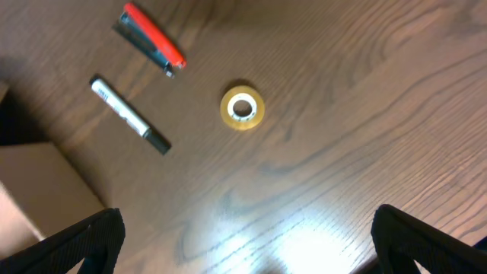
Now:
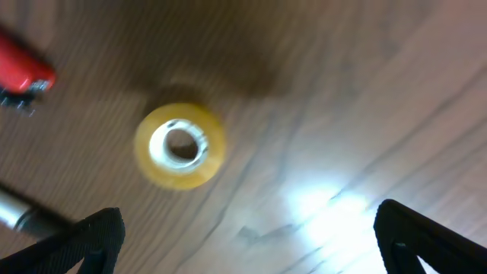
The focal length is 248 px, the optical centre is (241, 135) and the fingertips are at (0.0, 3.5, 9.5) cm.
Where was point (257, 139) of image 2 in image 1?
[279, 114]
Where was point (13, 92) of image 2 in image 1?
[169, 65]
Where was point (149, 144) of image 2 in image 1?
[227, 105]
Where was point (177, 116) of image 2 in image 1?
[245, 93]
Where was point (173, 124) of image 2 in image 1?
[241, 96]
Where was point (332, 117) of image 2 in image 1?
[320, 111]
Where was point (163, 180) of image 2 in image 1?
[230, 123]
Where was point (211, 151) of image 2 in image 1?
[256, 114]
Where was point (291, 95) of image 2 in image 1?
[300, 96]
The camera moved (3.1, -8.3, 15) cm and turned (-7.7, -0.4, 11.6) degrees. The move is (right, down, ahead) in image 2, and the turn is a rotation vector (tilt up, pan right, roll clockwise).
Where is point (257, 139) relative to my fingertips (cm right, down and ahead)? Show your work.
Same point in image 1: (279, 114)
Lens distortion: small
Corrected for the turn = (279, 114) rotated by (7.7, 0.4, -11.6) degrees = (273, 72)
Disparity in y = 72 - 139 = -67 px
Pixels from centre = 72 - 135 = -63 px
Depth = (focal length · move down - pixels from centre · move ahead) / disparity = (248 · (-8.3) - (-63) · 15) / (-67) = (-2058.4 - (-945)) / (-67) = -1113.4 / (-67) = 16.6 cm
Right of the camera = (x - centre x) · depth / focal length = (257 - 241) · 16.6 / 248 = 1.1 cm
Down from the camera = (y - centre y) · depth / focal length = (139 - 135) · 16.6 / 248 = 0.3 cm
From the fingertips = (right, down, depth) - fingertips = (1.1, 0.3, 16.6) - (0.0, 3.5, 9.5) = (1.1, -3.2, 7.1) cm
Between the fingers? no
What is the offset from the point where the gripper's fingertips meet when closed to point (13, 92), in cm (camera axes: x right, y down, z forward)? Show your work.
Same point in image 1: (169, 65)
Lens distortion: small
Corrected for the turn = (169, 65) rotated by (7.7, 0.4, -11.6) degrees = (151, 45)
Disparity in x = 151 - 13 = 138 px
Pixels from centre = 151 - 241 = -90 px
Depth = (focal length · move right - pixels from centre · move ahead) / disparity = (248 · 3.1 - (-90) · 15) / 138 = (768.8 - (-1350)) / 138 = 2118.8 / 138 = 15.4 cm
Right of the camera ≈ -14.4 cm
Down from the camera ≈ -2.7 cm
From the fingertips = (right, down, depth) - fingertips = (-14.4, -2.7, 15.4) - (0.0, 3.5, 9.5) = (-14.4, -6.2, 5.9) cm
Between the fingers? no
